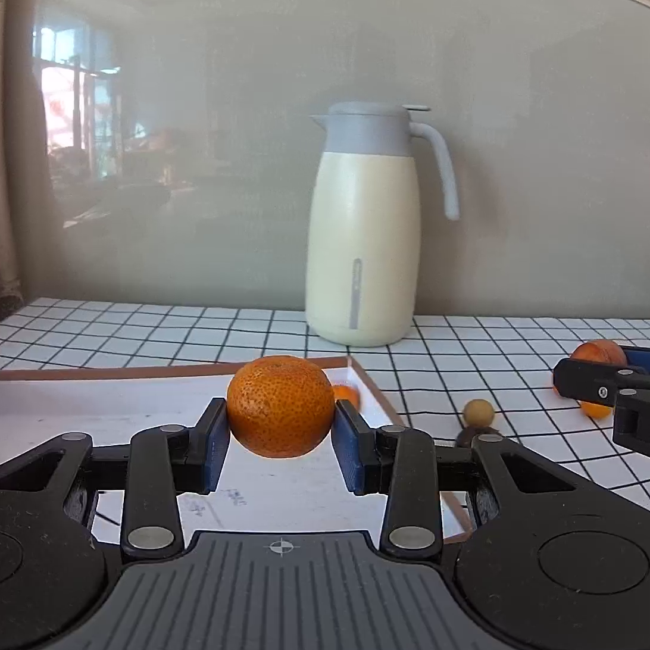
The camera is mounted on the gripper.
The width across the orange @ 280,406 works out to 3.6 cm.
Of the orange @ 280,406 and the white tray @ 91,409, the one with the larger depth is the white tray.
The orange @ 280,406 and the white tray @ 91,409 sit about 28.5 cm from each other.
